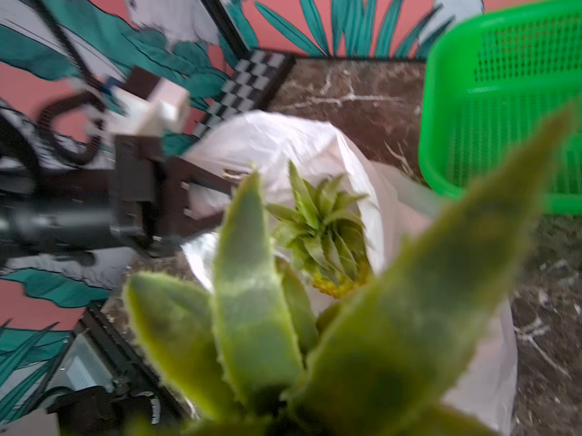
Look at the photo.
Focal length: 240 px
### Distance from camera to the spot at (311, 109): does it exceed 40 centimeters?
yes

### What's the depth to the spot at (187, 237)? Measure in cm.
19.0 centimeters

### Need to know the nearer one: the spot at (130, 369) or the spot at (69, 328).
the spot at (130, 369)

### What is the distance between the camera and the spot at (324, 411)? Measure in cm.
5.9 centimeters

